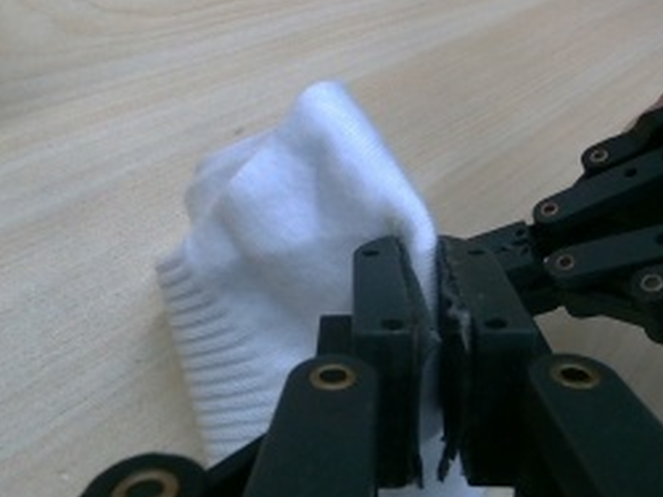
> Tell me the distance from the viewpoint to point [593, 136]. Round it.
Approximately 26 centimeters
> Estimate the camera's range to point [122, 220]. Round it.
Approximately 17 centimeters
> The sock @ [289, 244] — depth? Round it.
Approximately 11 centimeters
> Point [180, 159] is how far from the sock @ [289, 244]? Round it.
Approximately 9 centimeters
